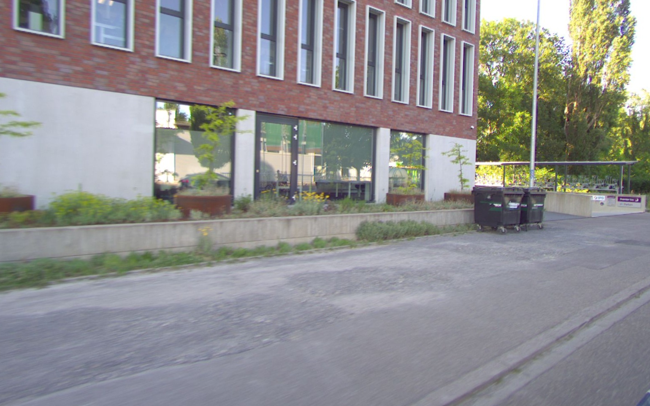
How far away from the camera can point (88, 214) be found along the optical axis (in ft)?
23.0

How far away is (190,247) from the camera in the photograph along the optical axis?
301 inches

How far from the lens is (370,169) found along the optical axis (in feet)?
48.3

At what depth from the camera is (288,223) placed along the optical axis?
8.92 meters

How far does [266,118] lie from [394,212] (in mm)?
4481

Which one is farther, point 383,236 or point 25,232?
point 383,236

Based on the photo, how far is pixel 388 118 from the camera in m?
14.7

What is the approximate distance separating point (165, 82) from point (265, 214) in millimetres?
4120

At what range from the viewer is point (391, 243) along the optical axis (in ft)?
31.5

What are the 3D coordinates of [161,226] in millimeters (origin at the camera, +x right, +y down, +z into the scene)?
(-2842, 394, 7311)

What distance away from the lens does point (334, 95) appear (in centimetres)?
1324

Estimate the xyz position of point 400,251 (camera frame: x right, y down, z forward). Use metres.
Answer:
(1.53, 0.94, 8.53)

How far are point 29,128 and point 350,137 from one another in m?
32.5

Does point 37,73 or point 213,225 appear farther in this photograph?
point 37,73

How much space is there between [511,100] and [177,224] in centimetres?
5058

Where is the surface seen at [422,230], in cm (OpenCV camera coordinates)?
(258, 68, 1104)

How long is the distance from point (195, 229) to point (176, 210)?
59 cm

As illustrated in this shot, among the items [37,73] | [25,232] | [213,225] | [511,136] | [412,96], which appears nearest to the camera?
[25,232]

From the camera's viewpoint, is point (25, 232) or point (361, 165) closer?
point (25, 232)

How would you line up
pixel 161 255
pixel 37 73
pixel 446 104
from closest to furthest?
pixel 161 255, pixel 37 73, pixel 446 104

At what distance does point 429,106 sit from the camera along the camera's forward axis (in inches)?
630

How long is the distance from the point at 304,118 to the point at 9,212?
7.94m

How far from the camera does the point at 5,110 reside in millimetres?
8228
